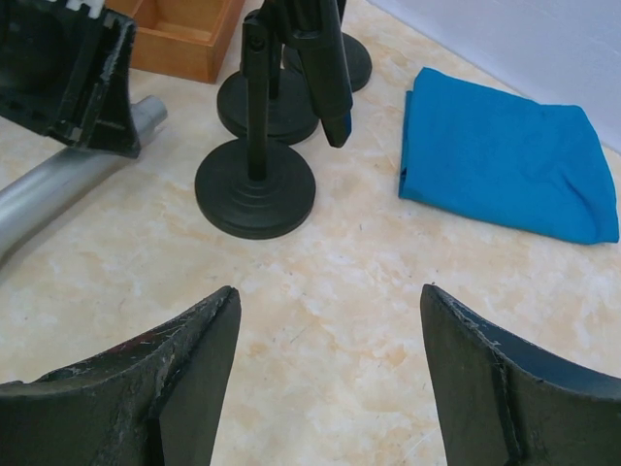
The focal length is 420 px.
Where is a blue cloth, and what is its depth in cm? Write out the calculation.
Position in the image: (506, 164)
Edge pixels: (403, 131), (613, 184)
Apparent size = sqrt((613 - 403)^2 + (184 - 131)^2) = 217 px
True size: about 23.9 cm
Depth = focal length * true size / apparent size = 420 * 23.9 / 217 = 46.3 cm
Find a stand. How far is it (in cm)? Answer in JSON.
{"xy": [254, 175], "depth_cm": 38.0}
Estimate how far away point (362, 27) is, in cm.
58.8
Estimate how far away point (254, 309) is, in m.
0.343
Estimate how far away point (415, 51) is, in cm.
58.4
